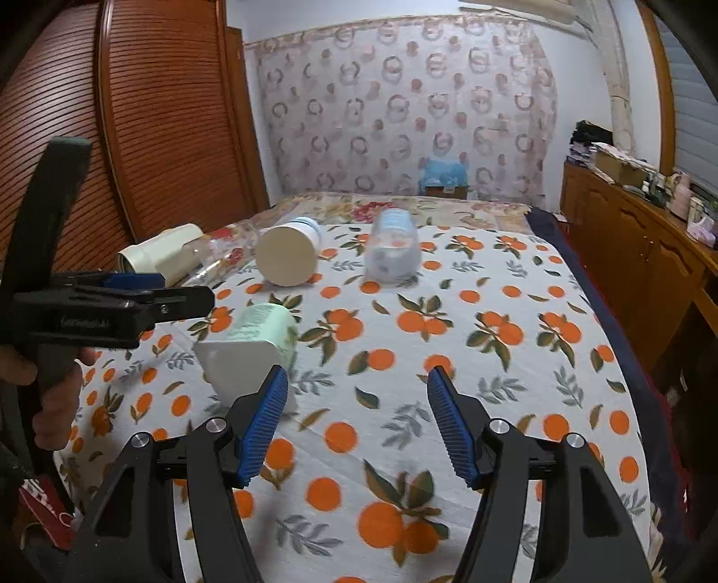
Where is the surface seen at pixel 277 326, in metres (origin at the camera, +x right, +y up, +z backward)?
(-0.055, -0.016, -0.182)

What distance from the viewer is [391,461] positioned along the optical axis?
14.3cm

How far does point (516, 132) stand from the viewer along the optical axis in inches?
58.04

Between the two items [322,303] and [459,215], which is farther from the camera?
[459,215]

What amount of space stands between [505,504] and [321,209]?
4.550 ft

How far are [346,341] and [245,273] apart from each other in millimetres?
196

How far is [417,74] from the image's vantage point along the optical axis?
1451 millimetres

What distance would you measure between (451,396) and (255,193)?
1.61 metres

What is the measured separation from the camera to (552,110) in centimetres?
125.7

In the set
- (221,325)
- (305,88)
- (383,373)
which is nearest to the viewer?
(383,373)

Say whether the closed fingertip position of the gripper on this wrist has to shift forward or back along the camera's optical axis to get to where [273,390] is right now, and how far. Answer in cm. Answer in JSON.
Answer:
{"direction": "back", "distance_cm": 2.9}

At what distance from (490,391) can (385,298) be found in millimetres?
135

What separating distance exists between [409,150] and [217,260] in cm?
196.6

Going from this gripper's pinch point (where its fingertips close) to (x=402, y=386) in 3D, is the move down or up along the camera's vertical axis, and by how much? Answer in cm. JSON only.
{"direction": "down", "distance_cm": 2.3}

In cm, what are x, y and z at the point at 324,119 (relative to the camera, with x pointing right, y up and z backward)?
(-26.4, 143.7, -182.5)

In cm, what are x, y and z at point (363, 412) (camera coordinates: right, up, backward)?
(0.4, -7.3, -17.3)

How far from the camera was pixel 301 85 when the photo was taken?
1.67 m

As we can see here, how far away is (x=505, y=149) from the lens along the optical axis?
158.6cm

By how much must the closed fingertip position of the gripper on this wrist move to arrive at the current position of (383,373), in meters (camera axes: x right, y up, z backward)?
(0.017, -0.015, -0.069)

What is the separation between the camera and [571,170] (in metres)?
1.41

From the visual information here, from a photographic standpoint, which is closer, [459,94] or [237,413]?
[237,413]

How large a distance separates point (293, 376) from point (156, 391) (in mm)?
138

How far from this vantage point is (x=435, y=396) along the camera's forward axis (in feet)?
0.35

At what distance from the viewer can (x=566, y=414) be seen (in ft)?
0.46

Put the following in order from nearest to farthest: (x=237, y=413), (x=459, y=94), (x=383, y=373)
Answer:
(x=237, y=413) < (x=383, y=373) < (x=459, y=94)

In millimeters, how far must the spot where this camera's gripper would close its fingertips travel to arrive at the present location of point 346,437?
57

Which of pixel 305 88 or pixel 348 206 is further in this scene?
pixel 305 88
